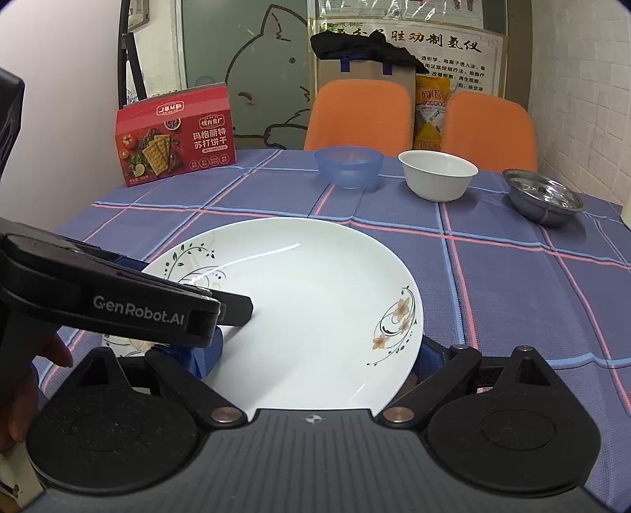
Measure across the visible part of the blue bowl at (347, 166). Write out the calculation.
Physical size ≈ 8.9 cm
Edge pixels: (318, 167), (381, 167)
Size in the image = 381 − 318 = 63 px
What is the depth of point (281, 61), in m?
1.309
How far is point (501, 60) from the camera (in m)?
0.945
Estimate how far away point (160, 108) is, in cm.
44.8
